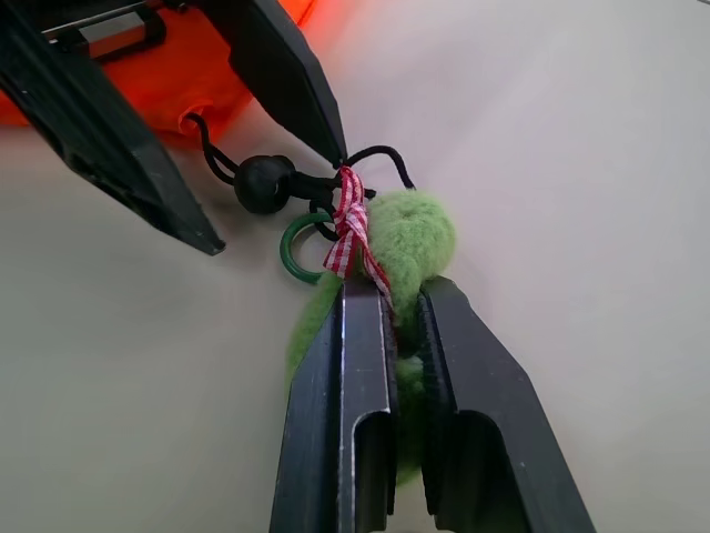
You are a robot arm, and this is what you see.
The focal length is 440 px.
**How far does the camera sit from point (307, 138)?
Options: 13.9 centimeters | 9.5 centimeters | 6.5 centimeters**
13.9 centimeters

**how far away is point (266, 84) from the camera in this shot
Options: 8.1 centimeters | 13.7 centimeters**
13.7 centimeters

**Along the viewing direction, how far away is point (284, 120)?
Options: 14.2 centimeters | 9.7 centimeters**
14.2 centimeters

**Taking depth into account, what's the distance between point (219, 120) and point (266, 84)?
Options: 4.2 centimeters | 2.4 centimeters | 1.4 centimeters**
2.4 centimeters

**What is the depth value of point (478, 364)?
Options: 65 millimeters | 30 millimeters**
65 millimeters

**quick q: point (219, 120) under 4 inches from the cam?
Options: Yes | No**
No

